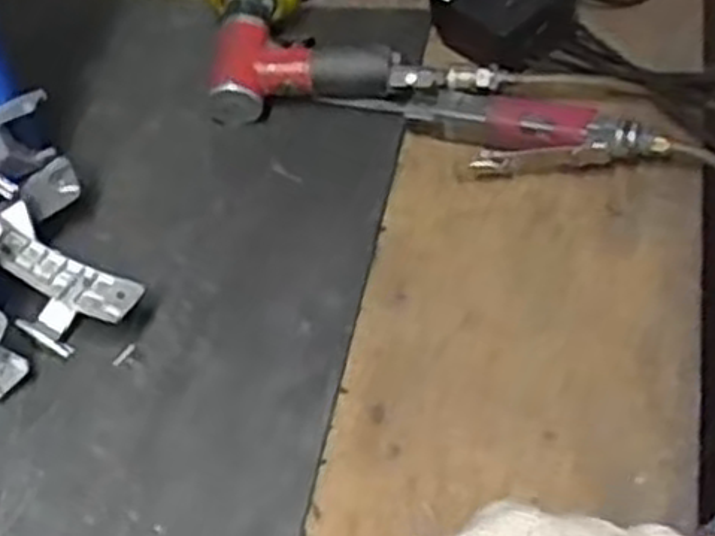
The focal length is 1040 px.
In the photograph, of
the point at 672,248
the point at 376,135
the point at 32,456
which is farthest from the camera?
the point at 376,135

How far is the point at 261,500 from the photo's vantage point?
567mm

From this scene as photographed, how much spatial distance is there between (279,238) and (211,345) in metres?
0.091

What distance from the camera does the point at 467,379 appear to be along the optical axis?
0.605 meters

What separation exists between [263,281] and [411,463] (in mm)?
156

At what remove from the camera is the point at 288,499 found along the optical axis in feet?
1.858

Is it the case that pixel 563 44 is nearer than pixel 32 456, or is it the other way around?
pixel 32 456

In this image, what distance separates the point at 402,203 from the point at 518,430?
0.174m

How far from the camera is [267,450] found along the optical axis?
590mm

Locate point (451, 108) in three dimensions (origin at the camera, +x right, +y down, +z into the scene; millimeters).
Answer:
(64, -109, 710)

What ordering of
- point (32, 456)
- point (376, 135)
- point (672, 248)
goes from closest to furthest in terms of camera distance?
point (32, 456), point (672, 248), point (376, 135)

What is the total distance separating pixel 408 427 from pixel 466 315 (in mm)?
82

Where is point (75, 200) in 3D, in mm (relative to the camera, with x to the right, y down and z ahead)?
(-187, -44, 674)

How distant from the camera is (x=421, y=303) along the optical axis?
0.640 metres

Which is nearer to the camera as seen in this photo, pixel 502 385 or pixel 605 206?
pixel 502 385

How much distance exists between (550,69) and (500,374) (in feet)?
0.783

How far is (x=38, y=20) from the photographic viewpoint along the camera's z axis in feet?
2.748

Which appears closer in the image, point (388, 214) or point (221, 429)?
point (221, 429)

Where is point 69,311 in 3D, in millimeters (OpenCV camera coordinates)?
(-174, 26, 617)

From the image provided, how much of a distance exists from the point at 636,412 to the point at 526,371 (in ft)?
0.208

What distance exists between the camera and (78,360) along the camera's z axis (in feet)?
2.063

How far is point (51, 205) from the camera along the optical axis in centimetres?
66.4

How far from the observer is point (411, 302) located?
641 mm
